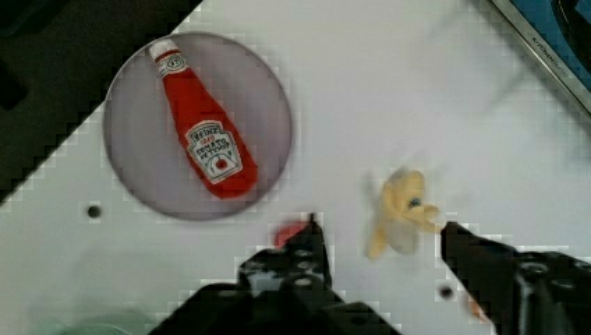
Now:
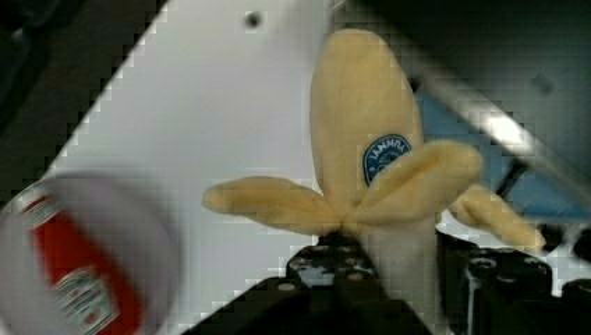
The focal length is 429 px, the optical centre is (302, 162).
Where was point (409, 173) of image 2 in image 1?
moved
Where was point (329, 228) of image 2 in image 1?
moved
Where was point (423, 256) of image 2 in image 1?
moved
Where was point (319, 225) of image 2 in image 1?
moved
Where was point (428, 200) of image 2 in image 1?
moved
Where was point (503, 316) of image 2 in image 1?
on the gripper
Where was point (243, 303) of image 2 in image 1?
on the gripper
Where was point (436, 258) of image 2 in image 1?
on the gripper
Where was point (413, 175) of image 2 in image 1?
moved
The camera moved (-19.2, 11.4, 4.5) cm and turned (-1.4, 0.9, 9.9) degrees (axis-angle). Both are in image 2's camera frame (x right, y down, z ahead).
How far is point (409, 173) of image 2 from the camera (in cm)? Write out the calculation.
In image 1: it moved, so can't triangulate
Estimated depth: about 14.2 cm
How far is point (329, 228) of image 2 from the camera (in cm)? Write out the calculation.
In image 1: it moved, so can't triangulate
Estimated depth: about 15.3 cm
